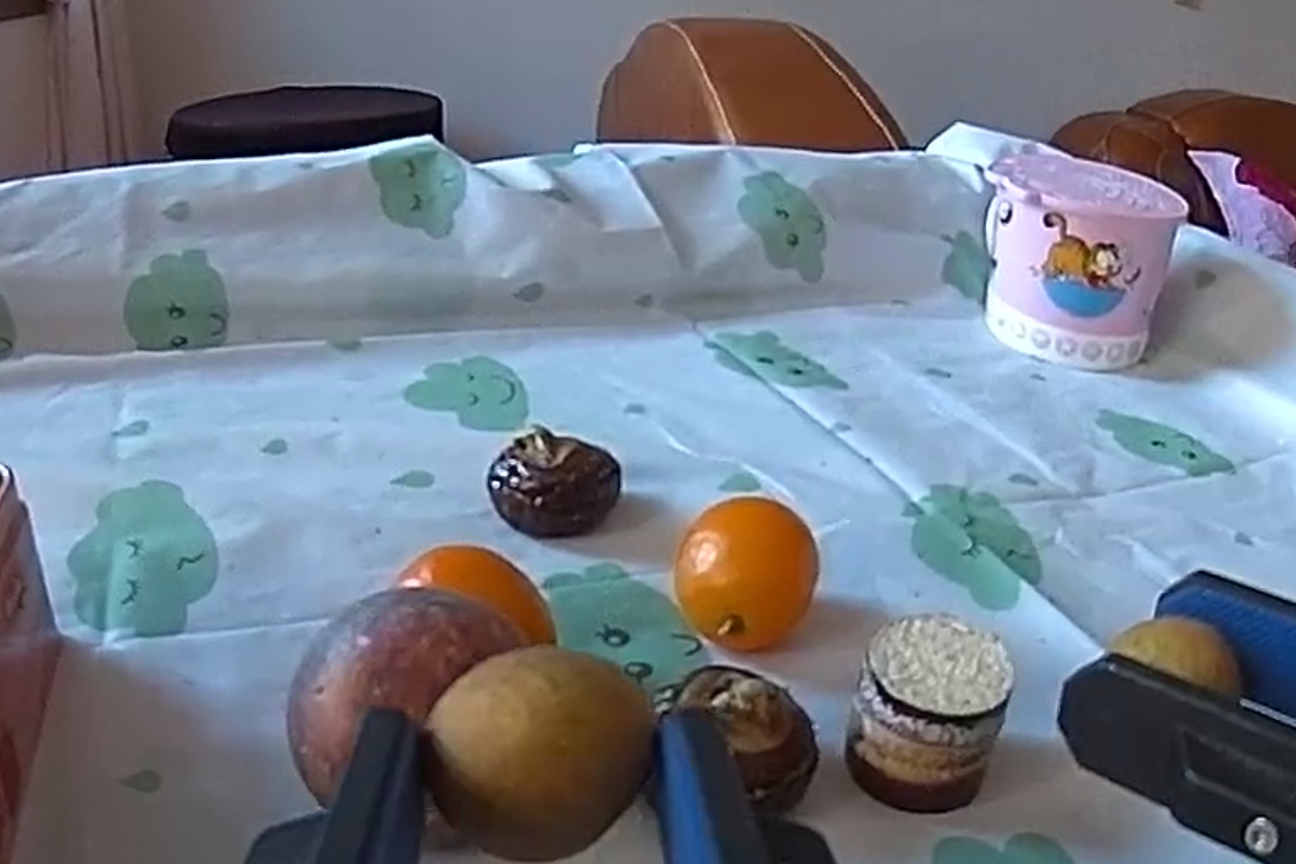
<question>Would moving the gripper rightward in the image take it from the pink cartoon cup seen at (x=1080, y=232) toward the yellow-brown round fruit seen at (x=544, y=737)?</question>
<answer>No.</answer>
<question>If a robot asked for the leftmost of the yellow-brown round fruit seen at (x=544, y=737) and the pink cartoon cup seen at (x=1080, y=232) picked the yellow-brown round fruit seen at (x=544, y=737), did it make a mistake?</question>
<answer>No.</answer>
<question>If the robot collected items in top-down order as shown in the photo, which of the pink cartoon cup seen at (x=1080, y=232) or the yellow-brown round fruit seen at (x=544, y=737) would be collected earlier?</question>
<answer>The pink cartoon cup.</answer>
